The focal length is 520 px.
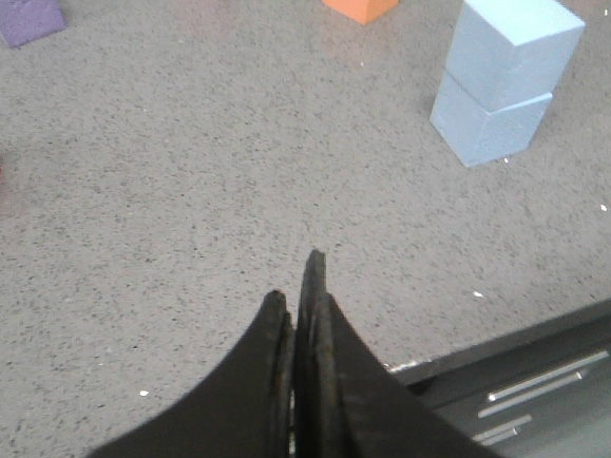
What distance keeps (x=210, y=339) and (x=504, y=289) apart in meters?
0.204

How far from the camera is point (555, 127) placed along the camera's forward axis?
0.458 m

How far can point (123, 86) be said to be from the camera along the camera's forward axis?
0.479 meters

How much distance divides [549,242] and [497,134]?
0.091 metres

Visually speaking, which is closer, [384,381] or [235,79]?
[384,381]

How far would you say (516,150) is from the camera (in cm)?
43.5

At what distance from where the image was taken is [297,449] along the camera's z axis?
3.98 inches

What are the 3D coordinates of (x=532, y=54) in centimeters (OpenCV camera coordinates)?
(15.3, -11.8, 34.9)

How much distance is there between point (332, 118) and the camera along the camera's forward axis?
0.459 m

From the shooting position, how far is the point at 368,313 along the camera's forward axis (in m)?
0.350

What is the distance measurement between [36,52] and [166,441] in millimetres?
545

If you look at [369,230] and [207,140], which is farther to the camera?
[207,140]

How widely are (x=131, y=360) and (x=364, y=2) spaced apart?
0.407m

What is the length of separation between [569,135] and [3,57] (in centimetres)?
53.0

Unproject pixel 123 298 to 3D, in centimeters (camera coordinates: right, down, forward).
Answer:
(-12.3, 4.7, 35.3)

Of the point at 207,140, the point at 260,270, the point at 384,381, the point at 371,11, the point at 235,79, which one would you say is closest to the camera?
the point at 384,381

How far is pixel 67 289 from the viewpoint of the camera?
355mm

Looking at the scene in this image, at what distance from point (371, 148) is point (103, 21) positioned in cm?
32.0

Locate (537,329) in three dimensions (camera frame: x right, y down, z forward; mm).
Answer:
(160, 69, 362)

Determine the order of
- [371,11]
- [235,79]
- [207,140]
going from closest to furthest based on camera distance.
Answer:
[207,140], [235,79], [371,11]

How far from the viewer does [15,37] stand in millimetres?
501

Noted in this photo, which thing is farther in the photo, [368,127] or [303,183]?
[368,127]

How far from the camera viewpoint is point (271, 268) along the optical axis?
14.51 inches
